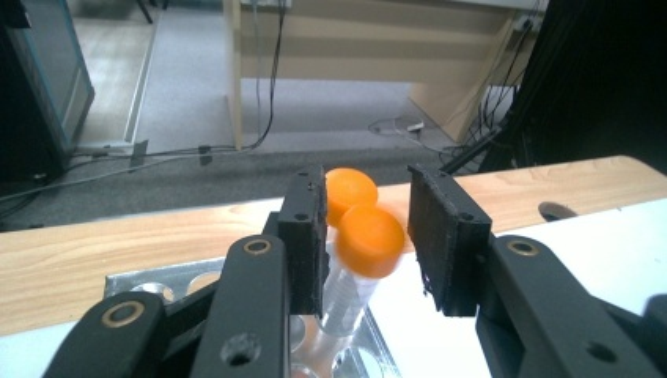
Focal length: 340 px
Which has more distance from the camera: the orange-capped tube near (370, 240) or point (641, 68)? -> Point (641, 68)
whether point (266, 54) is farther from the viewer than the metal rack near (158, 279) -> Yes
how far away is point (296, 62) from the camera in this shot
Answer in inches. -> 52.8 inches
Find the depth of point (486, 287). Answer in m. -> 0.077 meters
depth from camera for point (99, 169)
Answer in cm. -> 129.3 centimeters
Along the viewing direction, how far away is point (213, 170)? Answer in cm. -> 138.6 centimeters
